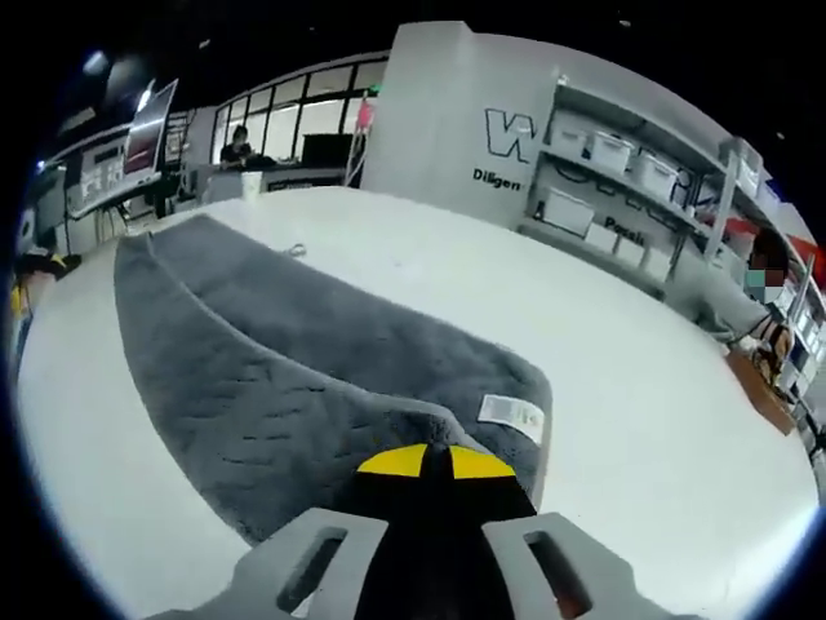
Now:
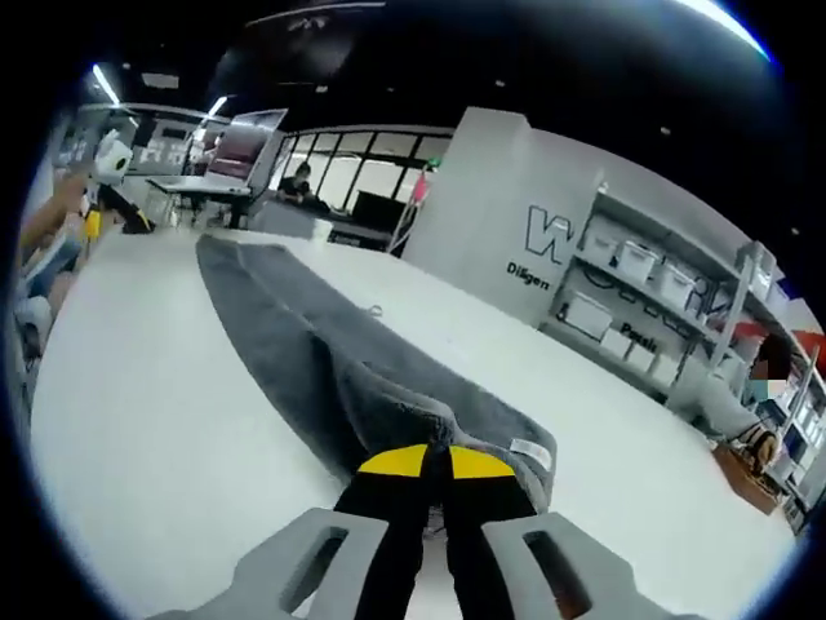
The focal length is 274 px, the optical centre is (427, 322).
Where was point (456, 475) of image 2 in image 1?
on the gripper
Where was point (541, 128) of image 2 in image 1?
[484, 32]
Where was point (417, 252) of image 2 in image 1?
[375, 178]
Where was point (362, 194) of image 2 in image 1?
[307, 138]
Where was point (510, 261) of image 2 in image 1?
[475, 168]
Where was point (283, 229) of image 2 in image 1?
[231, 196]
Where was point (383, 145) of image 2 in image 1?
[319, 85]
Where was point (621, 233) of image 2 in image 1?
[589, 124]
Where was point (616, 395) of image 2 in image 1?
[616, 296]
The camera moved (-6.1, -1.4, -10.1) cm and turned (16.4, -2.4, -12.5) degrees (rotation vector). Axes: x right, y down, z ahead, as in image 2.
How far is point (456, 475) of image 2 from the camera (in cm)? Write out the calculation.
Match in image 1: it moves with the camera, so can't triangulate
Depth by eye ≈ 8.2 cm
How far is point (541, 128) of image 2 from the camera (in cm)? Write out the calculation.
Match in image 1: (484, 32)
Lens distortion: too large to triangulate
Depth by eye ≈ 222.2 cm
